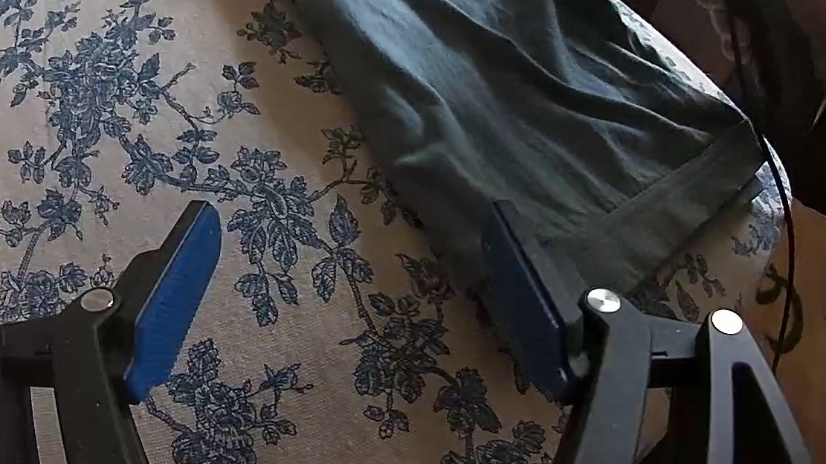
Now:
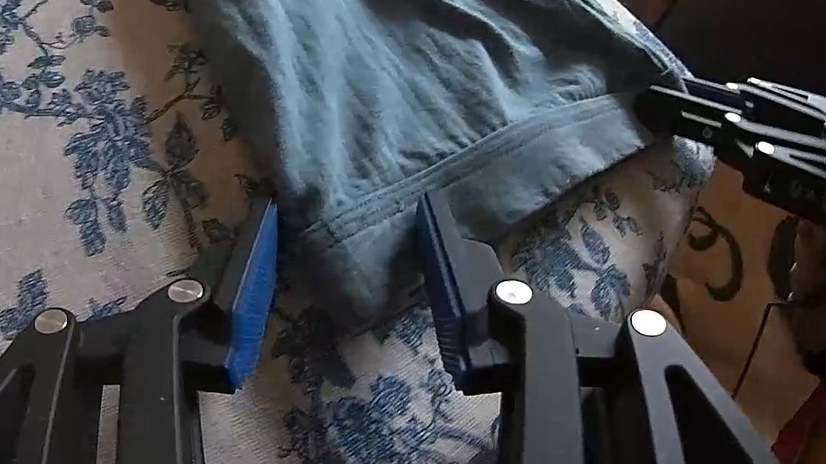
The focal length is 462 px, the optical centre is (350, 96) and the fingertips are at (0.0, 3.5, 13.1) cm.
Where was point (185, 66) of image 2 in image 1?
[340, 150]
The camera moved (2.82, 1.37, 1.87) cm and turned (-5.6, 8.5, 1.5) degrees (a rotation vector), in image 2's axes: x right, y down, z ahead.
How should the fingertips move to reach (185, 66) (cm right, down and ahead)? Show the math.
Match in image 1: (340, 150)
Lens distortion: too large to triangulate
Depth by eye ≈ 15.5 cm
Right of the camera ≈ -5.8 cm
Down from the camera ≈ -1.1 cm
Offset = (right, down, depth) - fingertips = (-5.8, -1.1, 15.5) - (0.0, 3.5, 13.1) = (-5.8, -4.6, 2.4) cm
If I closed now, would that point be between the fingertips? no
